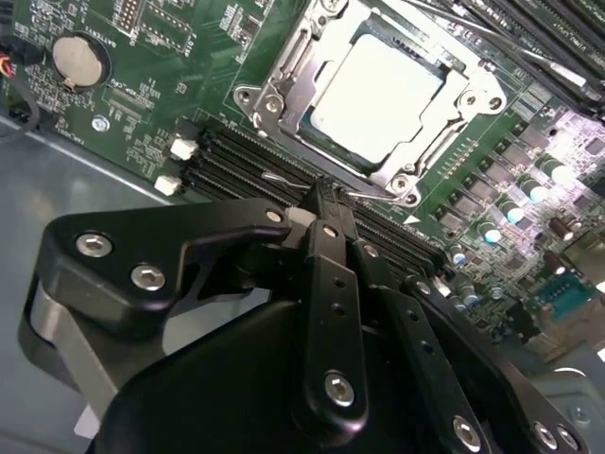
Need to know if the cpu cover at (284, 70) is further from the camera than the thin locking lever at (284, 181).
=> No.
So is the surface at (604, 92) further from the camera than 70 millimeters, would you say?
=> Yes.
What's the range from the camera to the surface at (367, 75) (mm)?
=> 150 millimeters.
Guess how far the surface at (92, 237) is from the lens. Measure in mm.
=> 71 millimeters.
